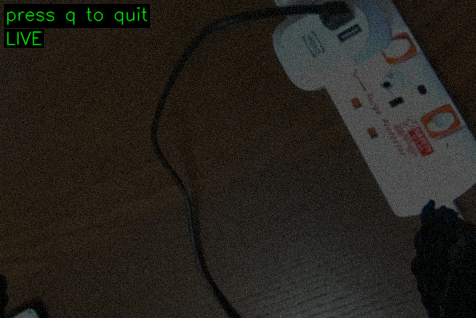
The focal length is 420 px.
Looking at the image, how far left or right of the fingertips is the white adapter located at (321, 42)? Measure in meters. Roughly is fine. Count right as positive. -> 0.08
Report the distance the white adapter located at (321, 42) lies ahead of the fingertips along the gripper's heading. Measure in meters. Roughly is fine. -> 0.19
